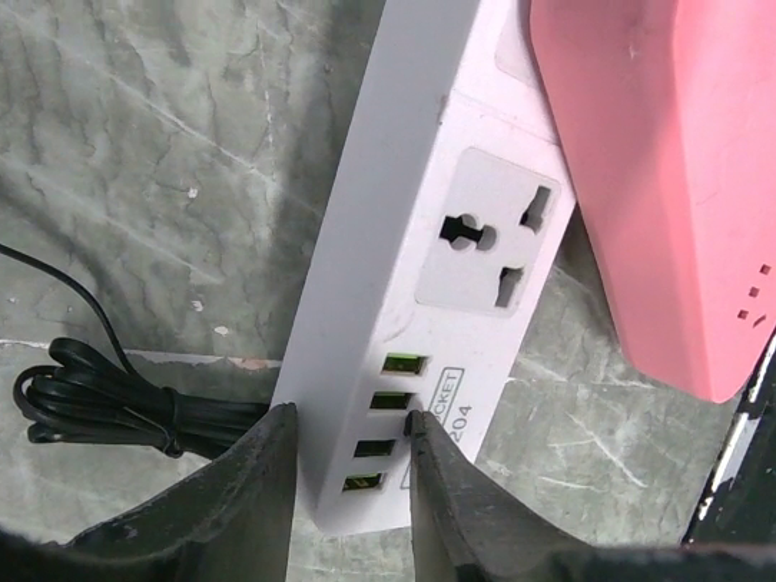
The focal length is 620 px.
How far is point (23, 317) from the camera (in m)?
0.15
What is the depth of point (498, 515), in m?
0.08
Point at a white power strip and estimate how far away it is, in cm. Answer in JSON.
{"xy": [450, 208], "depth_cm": 12.7}
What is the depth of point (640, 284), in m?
0.16
